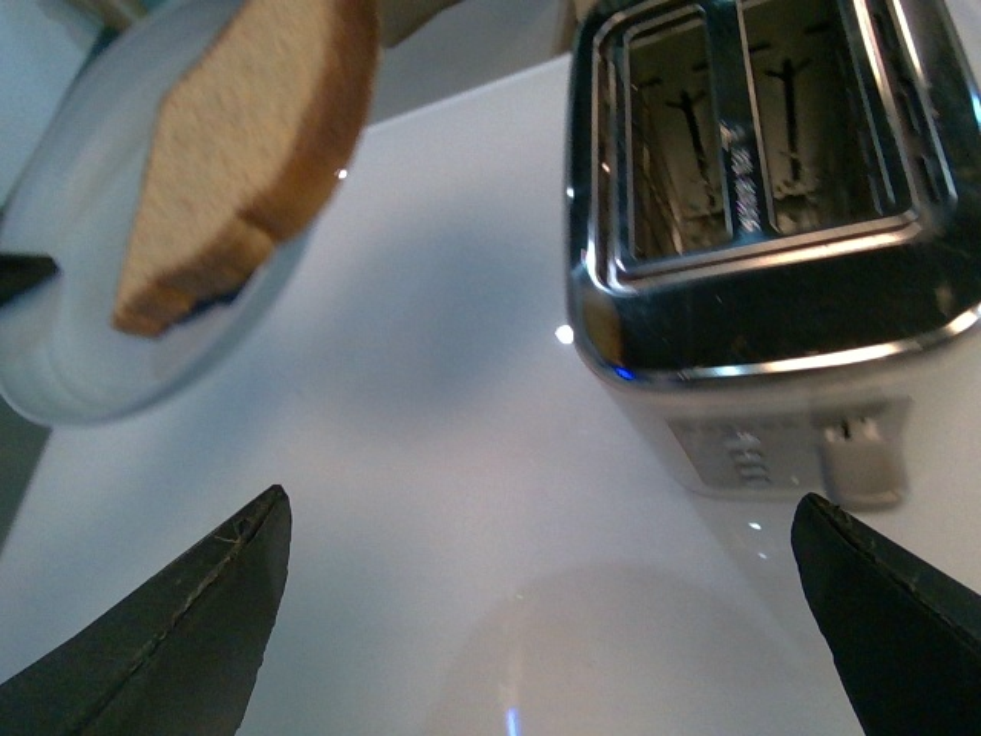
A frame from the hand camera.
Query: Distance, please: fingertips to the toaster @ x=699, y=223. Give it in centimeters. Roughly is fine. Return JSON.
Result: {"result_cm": 34}
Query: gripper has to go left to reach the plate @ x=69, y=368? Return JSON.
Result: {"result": true}
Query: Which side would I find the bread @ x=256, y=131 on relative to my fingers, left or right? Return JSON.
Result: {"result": "left"}
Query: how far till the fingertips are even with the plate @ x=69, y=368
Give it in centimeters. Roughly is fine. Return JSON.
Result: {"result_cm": 15}
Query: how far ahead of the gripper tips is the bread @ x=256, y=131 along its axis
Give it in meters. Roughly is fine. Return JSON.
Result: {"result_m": 0.14}
